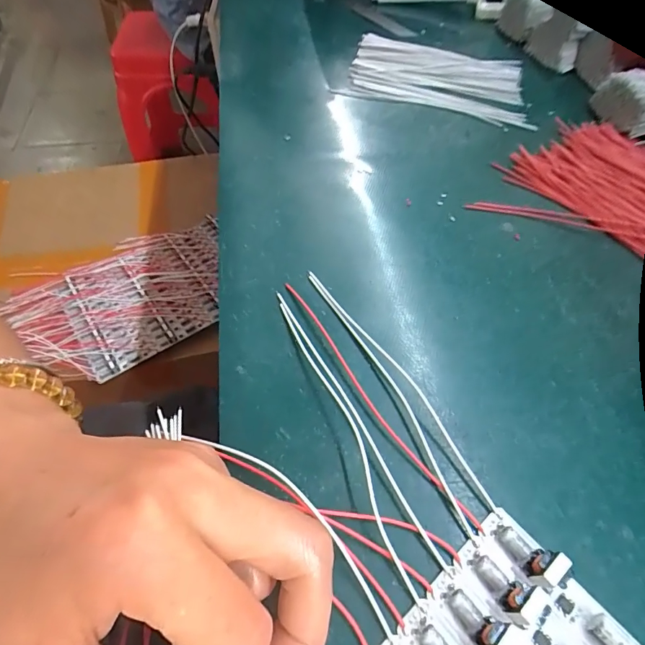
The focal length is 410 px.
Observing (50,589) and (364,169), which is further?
(364,169)

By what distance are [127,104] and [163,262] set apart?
0.780 metres

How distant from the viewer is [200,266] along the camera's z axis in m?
0.605

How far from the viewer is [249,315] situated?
20.8 centimetres

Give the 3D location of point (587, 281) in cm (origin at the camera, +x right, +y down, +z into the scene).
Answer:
(15.0, -2.3, 23.1)

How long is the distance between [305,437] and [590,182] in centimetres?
26.3

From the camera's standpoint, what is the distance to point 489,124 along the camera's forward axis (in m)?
0.328

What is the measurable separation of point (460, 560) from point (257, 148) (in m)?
0.282

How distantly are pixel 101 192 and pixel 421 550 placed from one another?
814 millimetres

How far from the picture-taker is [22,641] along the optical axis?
9.5 centimetres

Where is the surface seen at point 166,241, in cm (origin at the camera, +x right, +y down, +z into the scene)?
(-24.1, -12.5, 63.0)

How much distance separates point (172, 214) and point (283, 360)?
639 mm

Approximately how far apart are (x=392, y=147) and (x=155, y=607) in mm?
301

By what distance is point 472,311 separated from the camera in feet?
0.708

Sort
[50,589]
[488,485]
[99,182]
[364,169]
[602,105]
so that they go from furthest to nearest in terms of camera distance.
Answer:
[99,182]
[602,105]
[364,169]
[488,485]
[50,589]

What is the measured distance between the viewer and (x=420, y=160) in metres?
0.294

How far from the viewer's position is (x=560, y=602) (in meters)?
0.144

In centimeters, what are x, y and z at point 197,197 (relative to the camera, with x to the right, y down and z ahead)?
(-22.4, -22.4, 73.0)

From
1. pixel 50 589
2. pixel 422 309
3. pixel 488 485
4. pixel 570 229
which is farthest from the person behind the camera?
pixel 570 229

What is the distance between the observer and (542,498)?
0.165 meters

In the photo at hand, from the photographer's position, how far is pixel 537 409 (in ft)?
0.612

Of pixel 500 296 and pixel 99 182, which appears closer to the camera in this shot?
pixel 500 296

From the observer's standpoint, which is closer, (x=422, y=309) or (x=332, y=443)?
(x=332, y=443)
